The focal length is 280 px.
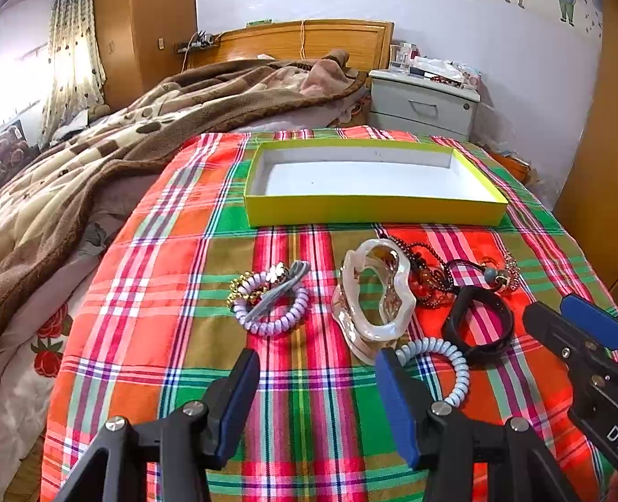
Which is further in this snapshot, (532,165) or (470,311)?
(532,165)

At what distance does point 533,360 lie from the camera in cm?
14.8

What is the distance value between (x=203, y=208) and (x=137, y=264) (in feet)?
0.325

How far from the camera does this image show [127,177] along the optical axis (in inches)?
16.53

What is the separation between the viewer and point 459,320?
0.168m

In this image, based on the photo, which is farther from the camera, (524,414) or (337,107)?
(337,107)

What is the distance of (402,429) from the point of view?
71 millimetres

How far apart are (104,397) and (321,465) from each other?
149mm

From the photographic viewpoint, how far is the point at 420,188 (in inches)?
12.55

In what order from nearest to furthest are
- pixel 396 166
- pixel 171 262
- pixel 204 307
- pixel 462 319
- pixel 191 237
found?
1. pixel 462 319
2. pixel 204 307
3. pixel 171 262
4. pixel 191 237
5. pixel 396 166

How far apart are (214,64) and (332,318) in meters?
1.548

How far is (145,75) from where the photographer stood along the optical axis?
4.557 ft

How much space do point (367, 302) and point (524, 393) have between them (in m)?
0.140

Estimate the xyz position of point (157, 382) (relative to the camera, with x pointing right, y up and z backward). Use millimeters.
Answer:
(-99, -82, -145)

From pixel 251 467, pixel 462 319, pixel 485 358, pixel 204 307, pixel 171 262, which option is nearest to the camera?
pixel 251 467

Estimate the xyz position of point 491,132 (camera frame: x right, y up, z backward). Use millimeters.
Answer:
(840, 584, -1014)

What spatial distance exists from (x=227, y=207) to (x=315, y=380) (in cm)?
20.9

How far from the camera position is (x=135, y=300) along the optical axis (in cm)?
19.8

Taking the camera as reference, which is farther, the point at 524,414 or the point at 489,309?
the point at 489,309

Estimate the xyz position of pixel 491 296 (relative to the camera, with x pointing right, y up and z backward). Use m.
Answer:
(0.145, -0.032, -0.184)

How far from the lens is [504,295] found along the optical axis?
198 mm

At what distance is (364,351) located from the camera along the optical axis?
15.3 centimetres

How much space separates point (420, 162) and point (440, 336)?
28.5 centimetres
